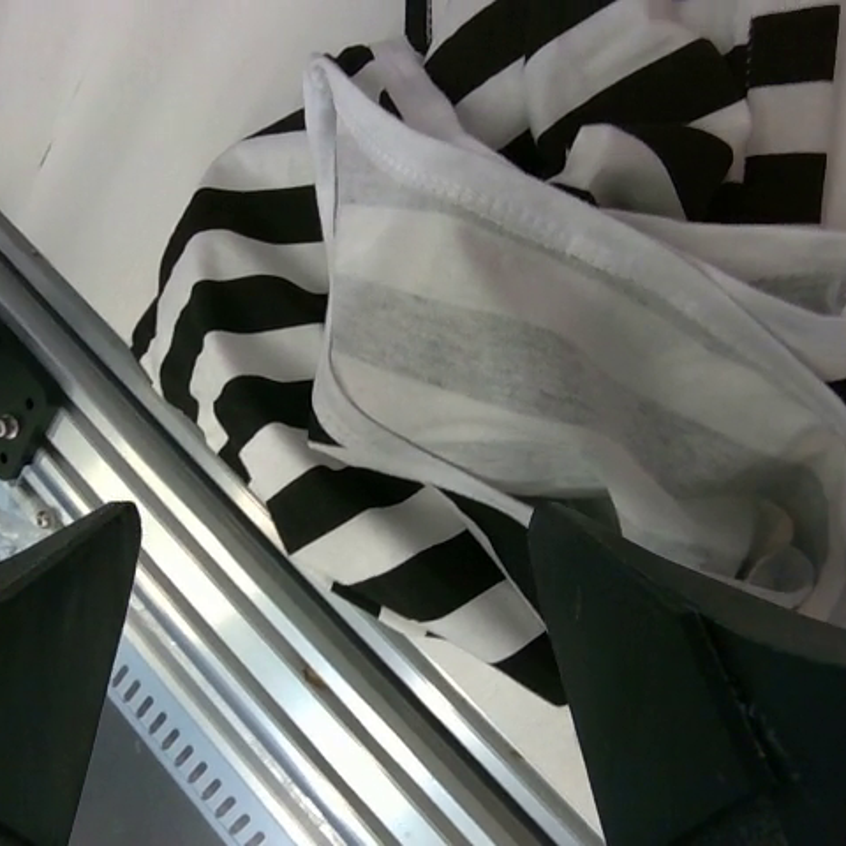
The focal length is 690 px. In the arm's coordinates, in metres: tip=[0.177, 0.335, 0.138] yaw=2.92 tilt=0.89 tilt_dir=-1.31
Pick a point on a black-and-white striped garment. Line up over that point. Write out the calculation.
Black-and-white striped garment: at (675, 110)
Spot straight below the gripper: (416, 485)
Gap right in the picture ≈ 0.057 m
Gap up in the picture ≈ 0.100 m
Picture right, in the arm's axes = (cos(yaw), sin(yaw)) = (cos(2.92), sin(2.92)) = (-0.976, 0.220)
Picture up, in the arm's axes = (-sin(yaw), cos(yaw)) = (-0.220, -0.976)
Move = gap right · picture right + gap up · picture up = 0.057 · (-0.976, 0.220) + 0.100 · (-0.220, -0.976) = (-0.078, -0.085) m
Goal = tip + move = (0.177, 0.335) + (-0.078, -0.085) = (0.099, 0.250) m
Length of the move = √((-0.078)² + (-0.085)²) = 0.115 m
Lined up to begin with (within 0.02 m)? 0.115 ≥ 0.02, so no
